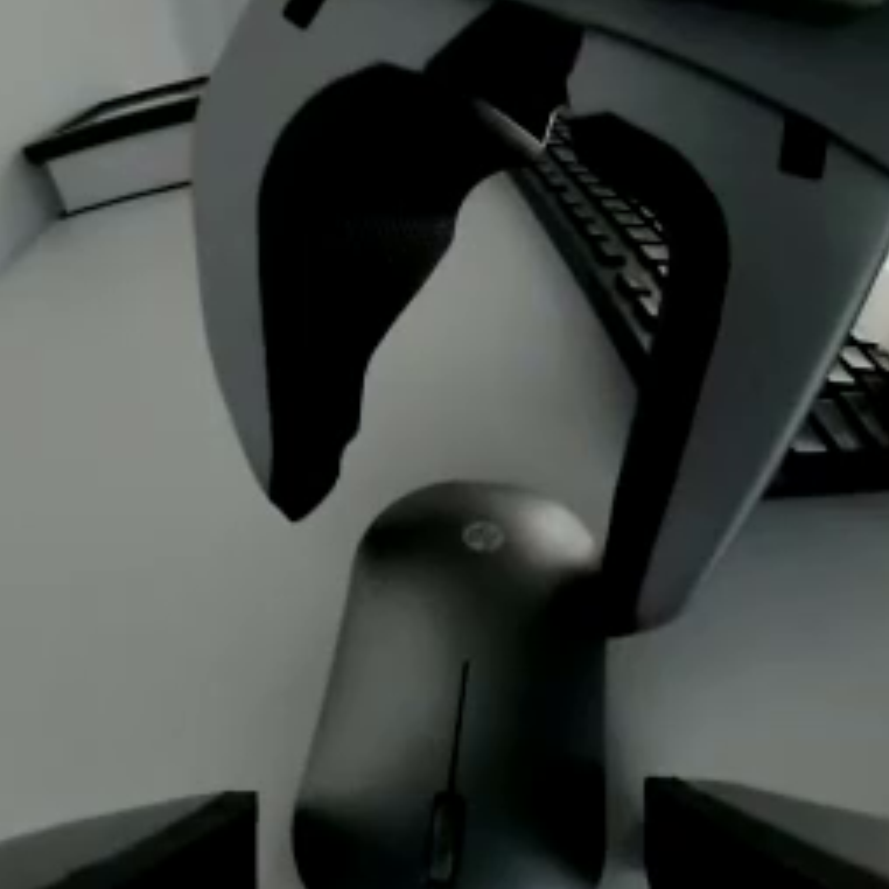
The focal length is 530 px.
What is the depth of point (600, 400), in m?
0.19
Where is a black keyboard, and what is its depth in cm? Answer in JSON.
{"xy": [873, 432], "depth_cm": 15.1}
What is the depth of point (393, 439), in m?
0.18
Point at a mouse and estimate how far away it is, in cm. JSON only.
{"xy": [453, 778], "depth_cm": 8.4}
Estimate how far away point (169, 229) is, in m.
0.30
